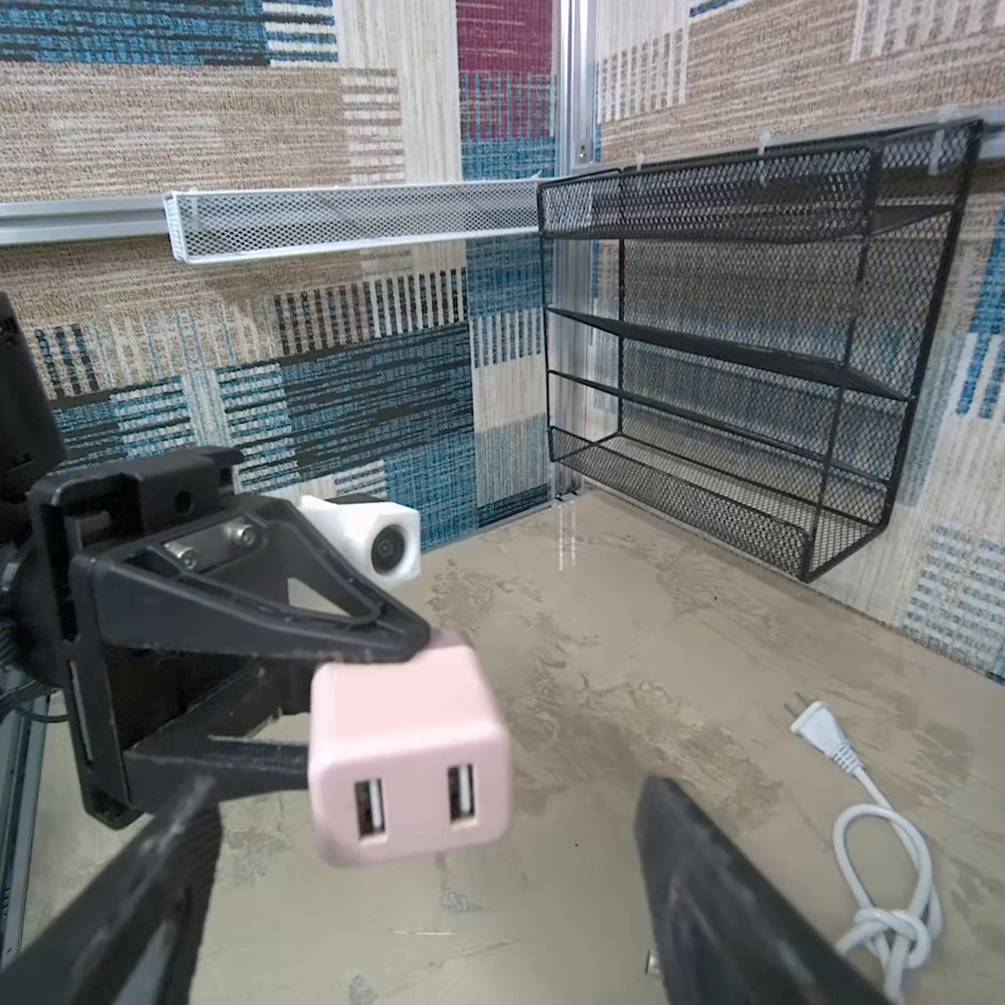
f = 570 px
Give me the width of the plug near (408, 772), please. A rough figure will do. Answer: approx. 0.04 m
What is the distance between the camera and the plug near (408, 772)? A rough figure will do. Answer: approx. 0.11 m
